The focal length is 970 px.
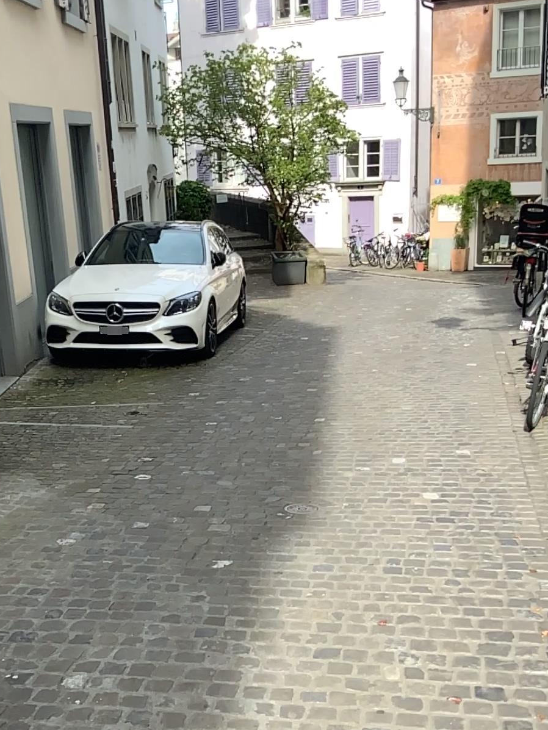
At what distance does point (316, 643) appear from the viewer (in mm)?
3394

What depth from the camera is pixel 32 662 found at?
3.24 metres

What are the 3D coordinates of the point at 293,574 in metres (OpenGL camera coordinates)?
(0.08, -0.89, -4.06)

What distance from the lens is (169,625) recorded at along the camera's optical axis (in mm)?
3549

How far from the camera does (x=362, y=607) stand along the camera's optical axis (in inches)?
146

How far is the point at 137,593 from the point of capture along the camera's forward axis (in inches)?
152

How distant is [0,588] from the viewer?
3.92 m

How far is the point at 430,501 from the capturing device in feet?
16.4

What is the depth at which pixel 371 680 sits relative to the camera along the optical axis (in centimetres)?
312

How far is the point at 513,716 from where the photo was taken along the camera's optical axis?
9.49 feet
